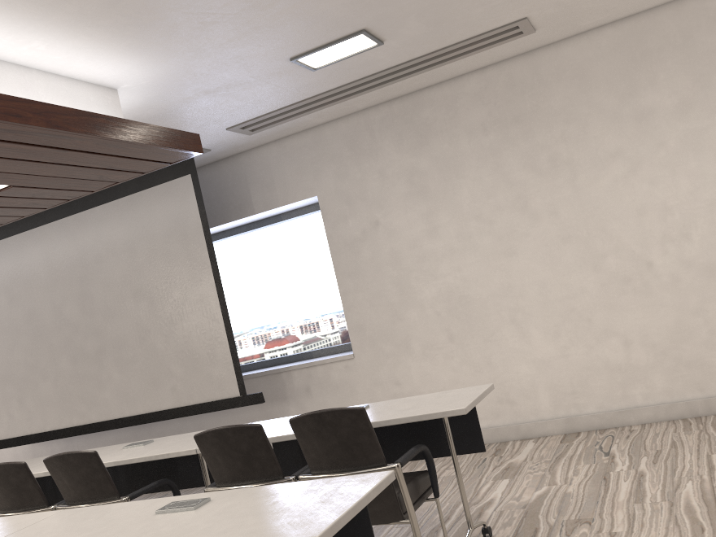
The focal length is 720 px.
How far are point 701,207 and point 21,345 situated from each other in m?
6.12

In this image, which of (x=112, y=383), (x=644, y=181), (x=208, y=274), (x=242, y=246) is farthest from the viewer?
(x=242, y=246)

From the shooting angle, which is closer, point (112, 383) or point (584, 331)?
point (584, 331)

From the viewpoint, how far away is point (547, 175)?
18.3ft

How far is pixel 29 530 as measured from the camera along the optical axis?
2717 millimetres

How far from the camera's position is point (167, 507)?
254 cm

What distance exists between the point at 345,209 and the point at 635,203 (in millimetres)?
2327

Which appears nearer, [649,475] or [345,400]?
[649,475]

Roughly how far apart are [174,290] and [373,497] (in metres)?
4.37

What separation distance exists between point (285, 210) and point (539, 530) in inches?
155

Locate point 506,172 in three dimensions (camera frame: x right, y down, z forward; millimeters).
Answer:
(1164, -756, 5696)

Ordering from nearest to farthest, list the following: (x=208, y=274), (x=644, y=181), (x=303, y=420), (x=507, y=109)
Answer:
(x=303, y=420) < (x=644, y=181) < (x=507, y=109) < (x=208, y=274)

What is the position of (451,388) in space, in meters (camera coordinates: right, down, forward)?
(0.77, 0.99, 5.96)

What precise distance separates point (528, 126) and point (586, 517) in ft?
9.96

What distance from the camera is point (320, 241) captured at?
6826 millimetres

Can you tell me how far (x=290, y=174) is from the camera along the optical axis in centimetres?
644

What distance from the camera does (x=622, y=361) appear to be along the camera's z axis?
5.42m

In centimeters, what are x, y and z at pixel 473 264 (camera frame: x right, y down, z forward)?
(93, -3, 583)

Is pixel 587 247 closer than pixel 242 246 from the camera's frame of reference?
Yes

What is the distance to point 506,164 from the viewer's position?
224 inches

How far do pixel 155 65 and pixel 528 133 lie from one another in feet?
9.49

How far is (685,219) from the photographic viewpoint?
5214 millimetres

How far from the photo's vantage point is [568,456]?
16.3 feet
